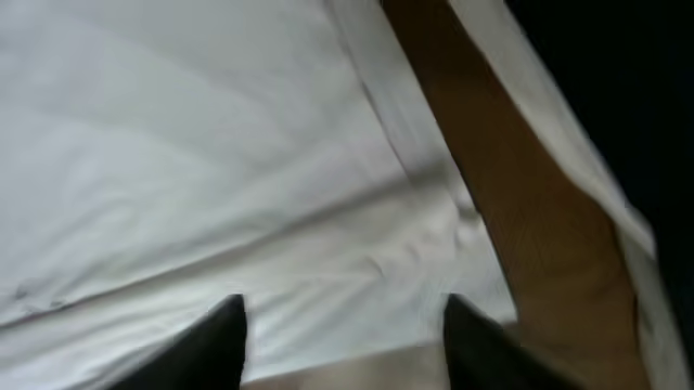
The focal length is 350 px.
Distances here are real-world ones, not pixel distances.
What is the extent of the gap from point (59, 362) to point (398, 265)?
0.918ft

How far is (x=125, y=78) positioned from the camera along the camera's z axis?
0.741ft

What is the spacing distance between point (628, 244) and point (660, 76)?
0.302ft

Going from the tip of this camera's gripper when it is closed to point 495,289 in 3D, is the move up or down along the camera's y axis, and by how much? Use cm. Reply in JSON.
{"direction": "down", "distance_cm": 2.6}

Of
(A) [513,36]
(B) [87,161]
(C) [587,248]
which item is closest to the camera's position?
(A) [513,36]

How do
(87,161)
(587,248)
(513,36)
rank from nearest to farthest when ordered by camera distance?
(513,36) → (587,248) → (87,161)

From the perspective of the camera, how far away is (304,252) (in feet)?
0.767

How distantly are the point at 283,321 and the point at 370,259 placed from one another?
7.7 centimetres

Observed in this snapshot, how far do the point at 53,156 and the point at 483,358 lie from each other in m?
0.294

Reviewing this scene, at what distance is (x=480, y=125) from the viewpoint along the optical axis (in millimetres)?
206

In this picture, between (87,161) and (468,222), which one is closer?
(468,222)

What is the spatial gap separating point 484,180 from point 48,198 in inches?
11.77

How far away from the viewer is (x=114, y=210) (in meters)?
0.245

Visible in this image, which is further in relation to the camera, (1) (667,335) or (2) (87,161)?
(2) (87,161)

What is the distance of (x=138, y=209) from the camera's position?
0.242m

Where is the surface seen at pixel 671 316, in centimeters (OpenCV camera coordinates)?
(18.0, 6.8, 19.2)

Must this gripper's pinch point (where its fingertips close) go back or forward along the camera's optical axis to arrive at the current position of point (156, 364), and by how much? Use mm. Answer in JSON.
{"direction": "back", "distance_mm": 36}

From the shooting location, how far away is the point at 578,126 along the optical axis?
189 millimetres

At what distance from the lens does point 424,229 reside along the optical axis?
221 mm

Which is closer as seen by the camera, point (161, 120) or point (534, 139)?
point (534, 139)

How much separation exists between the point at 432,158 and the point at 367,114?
0.156 feet

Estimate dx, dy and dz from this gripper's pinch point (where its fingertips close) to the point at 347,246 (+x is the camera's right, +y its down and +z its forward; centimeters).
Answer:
(0.3, 0.0, 13.4)

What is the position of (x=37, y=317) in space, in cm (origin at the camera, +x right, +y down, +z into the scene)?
(-23.8, 9.7, 27.0)

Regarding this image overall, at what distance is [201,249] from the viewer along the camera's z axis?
242 mm

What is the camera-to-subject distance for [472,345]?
0.237ft

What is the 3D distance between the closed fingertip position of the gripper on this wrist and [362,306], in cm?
14.7

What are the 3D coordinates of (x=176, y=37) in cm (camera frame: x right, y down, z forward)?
(-10.4, -9.7, 21.7)
